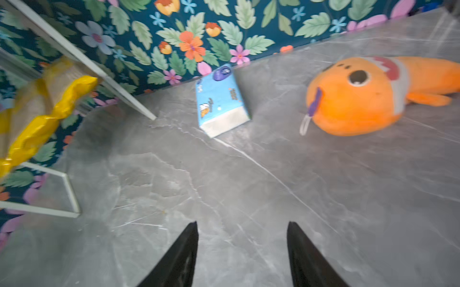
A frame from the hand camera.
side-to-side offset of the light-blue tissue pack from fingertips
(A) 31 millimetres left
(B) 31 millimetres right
(A) 31 millimetres left
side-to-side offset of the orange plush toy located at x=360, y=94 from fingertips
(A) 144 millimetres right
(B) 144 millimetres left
(A) 144 millimetres right
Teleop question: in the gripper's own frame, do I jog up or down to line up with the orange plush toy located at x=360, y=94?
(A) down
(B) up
(B) up
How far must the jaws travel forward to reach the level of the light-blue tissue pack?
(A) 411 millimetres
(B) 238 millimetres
(B) 238 millimetres
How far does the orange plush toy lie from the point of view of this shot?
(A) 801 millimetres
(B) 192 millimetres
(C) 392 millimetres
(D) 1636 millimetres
(B) 192 millimetres
